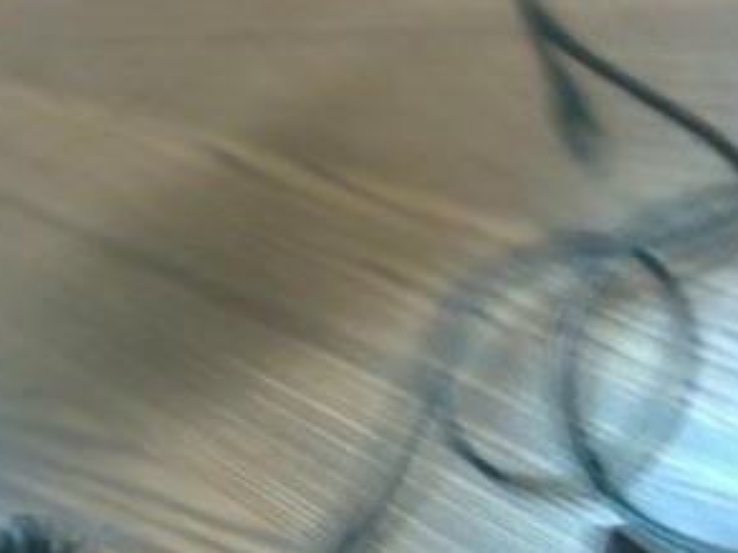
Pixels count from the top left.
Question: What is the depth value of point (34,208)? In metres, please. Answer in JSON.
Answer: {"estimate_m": 0.508}

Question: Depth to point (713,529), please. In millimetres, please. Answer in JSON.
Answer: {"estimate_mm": 288}

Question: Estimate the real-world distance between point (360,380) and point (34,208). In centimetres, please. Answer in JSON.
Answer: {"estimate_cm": 26.5}

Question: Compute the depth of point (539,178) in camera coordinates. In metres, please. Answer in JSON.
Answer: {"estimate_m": 0.359}

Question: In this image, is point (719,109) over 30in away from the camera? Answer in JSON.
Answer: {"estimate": false}

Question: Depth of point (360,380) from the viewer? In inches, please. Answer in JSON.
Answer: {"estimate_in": 14.5}

